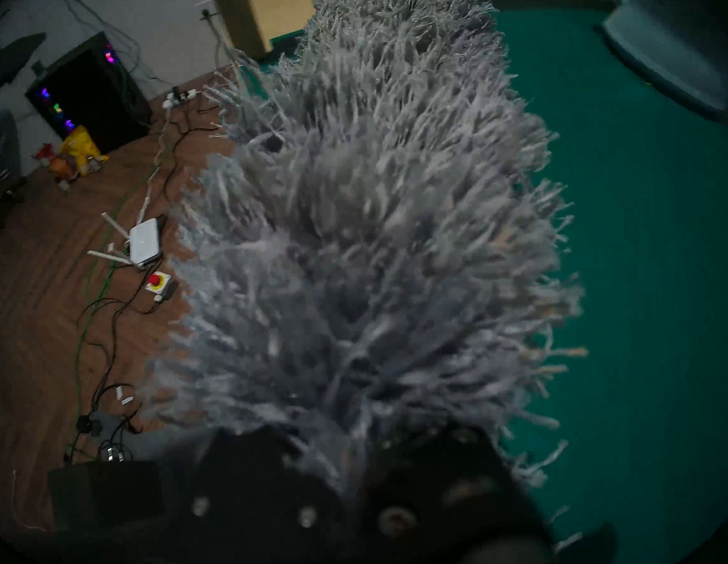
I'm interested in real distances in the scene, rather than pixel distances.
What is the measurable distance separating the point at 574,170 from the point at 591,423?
131mm

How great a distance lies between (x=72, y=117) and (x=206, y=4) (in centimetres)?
99.4

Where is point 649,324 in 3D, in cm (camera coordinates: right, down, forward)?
(12.7, 1.9, 11.9)

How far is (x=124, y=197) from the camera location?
4.179 ft

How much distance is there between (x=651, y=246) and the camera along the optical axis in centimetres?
13.6

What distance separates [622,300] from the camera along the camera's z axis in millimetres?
125

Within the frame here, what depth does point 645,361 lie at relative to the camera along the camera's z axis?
0.113 metres

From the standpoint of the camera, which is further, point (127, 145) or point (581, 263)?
point (127, 145)

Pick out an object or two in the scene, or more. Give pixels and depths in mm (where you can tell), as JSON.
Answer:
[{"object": "green board", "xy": [651, 278], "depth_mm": 128}, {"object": "duster", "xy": [367, 213]}]

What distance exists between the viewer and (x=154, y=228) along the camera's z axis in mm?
1132

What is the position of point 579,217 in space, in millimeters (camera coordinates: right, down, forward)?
(108, -32, 145)

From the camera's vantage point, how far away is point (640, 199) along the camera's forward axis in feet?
0.487

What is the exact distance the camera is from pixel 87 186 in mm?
1341

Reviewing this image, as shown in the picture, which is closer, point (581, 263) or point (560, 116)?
point (581, 263)

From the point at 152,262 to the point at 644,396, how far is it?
1.342 meters

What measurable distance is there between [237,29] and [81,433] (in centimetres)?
116.2

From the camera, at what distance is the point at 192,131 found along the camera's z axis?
145.7 cm
